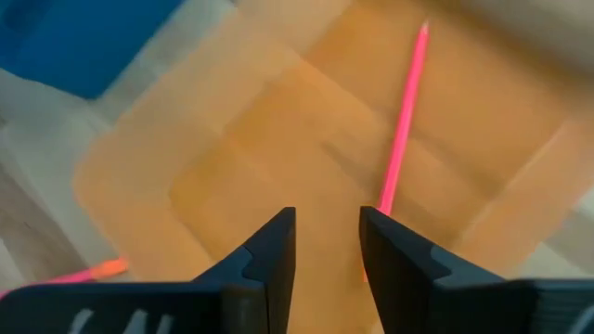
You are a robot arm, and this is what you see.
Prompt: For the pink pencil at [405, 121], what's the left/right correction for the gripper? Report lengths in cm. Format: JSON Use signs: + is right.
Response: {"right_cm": 5.8}

